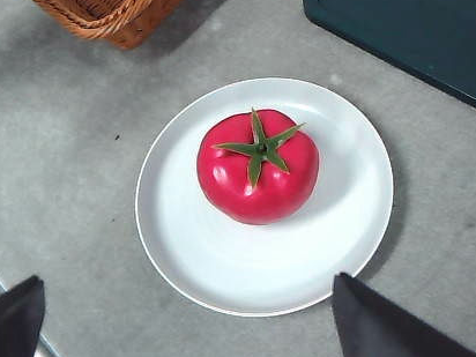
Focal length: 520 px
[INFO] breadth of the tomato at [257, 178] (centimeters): 8
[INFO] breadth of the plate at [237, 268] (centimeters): 18
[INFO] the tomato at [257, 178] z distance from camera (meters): 0.33
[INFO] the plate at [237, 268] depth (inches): 15
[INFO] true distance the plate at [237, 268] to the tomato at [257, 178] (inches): 3
